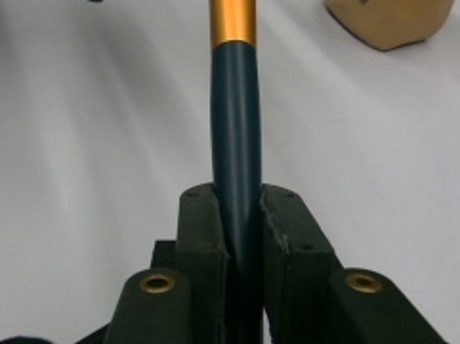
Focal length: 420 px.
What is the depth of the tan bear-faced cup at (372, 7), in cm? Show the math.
Actual size ≈ 7.4 cm
Edges: (329, 7), (449, 7)
Size in pixels = 449 - 329 = 120 px
Distance from the camera = focal length × actual size / size in pixels = 420 × 7.4 / 120 = 25.9 cm
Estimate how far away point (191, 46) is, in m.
0.264
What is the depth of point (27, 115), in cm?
21.9
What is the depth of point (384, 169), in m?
0.213
